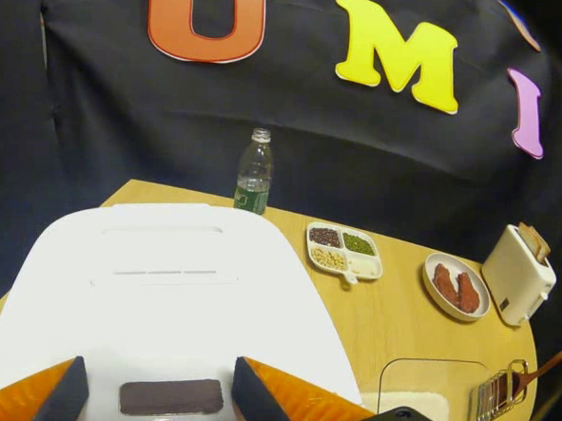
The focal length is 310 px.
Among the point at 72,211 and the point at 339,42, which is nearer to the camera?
the point at 339,42

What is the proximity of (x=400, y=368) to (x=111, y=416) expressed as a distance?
39.4 centimetres

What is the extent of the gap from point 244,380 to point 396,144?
72.0 cm

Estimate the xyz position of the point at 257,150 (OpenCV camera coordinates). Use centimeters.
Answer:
(-3.4, -10.9, 48.3)

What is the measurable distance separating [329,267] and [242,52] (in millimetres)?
534

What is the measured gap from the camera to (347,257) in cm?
55.5

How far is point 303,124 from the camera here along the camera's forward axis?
69.2 cm

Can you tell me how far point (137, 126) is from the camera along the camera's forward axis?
0.66 meters

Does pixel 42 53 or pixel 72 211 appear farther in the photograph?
pixel 72 211

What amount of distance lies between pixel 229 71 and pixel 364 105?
32.0cm

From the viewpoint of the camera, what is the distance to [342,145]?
717mm

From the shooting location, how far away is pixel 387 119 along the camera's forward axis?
687 millimetres

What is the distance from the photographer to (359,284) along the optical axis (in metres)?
0.51

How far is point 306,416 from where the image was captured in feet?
0.30

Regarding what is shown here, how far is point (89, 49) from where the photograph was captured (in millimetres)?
533

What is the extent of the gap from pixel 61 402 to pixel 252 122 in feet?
2.26

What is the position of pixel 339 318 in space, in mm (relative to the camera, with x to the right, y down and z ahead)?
(98, 174, 425)

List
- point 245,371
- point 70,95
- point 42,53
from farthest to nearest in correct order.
point 70,95, point 42,53, point 245,371

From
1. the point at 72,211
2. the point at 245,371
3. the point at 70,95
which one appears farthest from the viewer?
the point at 72,211

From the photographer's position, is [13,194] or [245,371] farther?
[13,194]

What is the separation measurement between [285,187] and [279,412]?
690mm

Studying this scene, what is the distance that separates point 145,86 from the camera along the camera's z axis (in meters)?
0.61

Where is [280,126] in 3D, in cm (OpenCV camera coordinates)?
(0.9, -21.9, 69.3)
